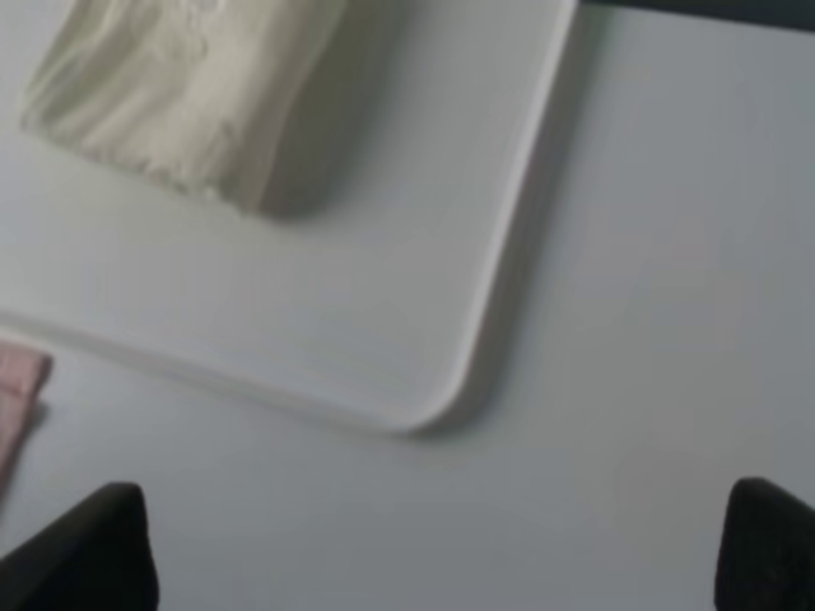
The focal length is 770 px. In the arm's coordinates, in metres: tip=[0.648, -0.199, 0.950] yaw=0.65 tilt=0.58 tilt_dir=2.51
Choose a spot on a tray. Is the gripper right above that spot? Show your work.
Tray: pixel (422, 318)
Spot straight below the gripper: (492, 456)
Error right in the image ≈ -0.031 m
Error up in the image ≈ 0.061 m
Image right, in the arm's axes = (cos(yaw), sin(yaw)) = (cos(0.65), sin(0.65)) = (0.796, 0.605)
Image up, in the arm's axes = (-sin(yaw), cos(yaw)) = (-0.605, 0.796)
Move = error right · image right + error up · image up = -0.031 · (0.796, 0.605) + 0.061 · (-0.605, 0.796) = (-0.062, 0.030) m
New position = tip + move = (0.648, -0.199) + (-0.062, 0.030) = (0.586, -0.169) m
Length of the move = √((-0.062)² + 0.030²) = 0.069 m
Lined up (within 0.02 m)? 0.069 ≥ 0.02, so no
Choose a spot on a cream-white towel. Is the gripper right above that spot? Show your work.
Cream-white towel: pixel (177, 101)
Spot straight below the gripper: (492, 456)
Error right in the image ≈ -0.138 m
Error up in the image ≈ 0.160 m
Image right, in the arm's axes = (cos(yaw), sin(yaw)) = (cos(0.65), sin(0.65)) = (0.796, 0.605)
Image up, in the arm's axes = (-sin(yaw), cos(yaw)) = (-0.605, 0.796)
Move = error right · image right + error up · image up = -0.138 · (0.796, 0.605) + 0.160 · (-0.605, 0.796) = (-0.207, 0.044) m
New position = tip + move = (0.648, -0.199) + (-0.207, 0.044) = (0.441, -0.155) m
Length of the move = √((-0.207)² + 0.044²) = 0.212 m
Lined up (within 0.02 m)? 0.212 ≥ 0.02, so no
